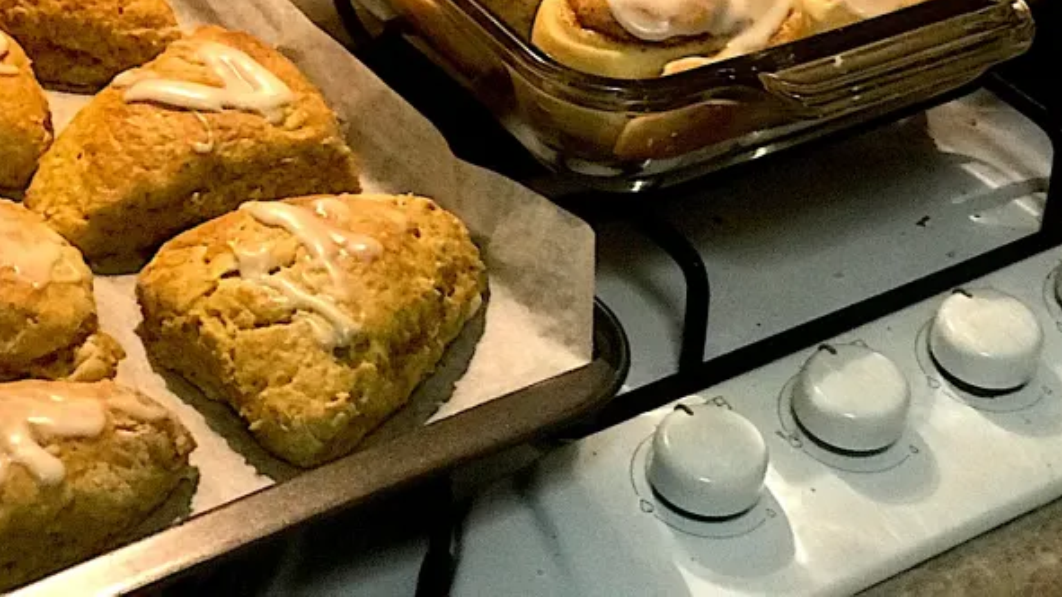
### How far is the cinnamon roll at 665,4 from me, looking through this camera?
Approx. 106.6 cm.

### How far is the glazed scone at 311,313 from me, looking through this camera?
Approx. 100.8 cm.

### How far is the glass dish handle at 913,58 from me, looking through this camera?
Approx. 108.3 cm.

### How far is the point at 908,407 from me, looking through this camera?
Approx. 104.5 cm.

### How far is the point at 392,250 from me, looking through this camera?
Approx. 103.1 cm.

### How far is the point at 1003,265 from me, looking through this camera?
Approx. 111.9 cm.

